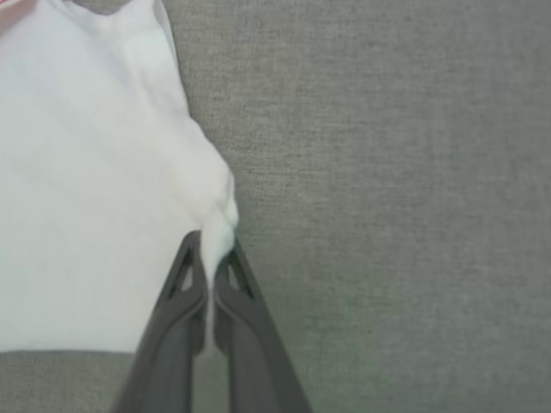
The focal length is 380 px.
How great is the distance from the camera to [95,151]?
0.14 metres

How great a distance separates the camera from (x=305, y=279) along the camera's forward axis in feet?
0.47

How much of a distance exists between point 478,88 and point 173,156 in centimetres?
12.5

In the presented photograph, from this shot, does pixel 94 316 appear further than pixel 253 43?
No

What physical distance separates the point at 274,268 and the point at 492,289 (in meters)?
0.08

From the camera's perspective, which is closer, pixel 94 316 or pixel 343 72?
pixel 94 316

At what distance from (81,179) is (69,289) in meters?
0.04

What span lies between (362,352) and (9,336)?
5.23 inches

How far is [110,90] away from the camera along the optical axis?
14.0cm

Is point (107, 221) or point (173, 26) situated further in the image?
point (173, 26)

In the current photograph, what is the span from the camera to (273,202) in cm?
14.7

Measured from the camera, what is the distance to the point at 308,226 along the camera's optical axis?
147 millimetres

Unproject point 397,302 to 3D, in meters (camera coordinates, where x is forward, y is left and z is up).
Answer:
(0.147, -0.044, -0.035)

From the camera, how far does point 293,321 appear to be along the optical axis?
0.462ft

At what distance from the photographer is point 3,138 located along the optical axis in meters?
0.13

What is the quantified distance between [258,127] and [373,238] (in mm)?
61

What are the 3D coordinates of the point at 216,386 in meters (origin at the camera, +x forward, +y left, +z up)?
(0.132, 0.021, -0.065)

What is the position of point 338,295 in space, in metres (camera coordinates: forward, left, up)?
(0.144, -0.023, -0.033)

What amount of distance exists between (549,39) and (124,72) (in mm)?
177

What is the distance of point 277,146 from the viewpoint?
15.1cm

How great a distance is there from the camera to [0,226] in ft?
0.42
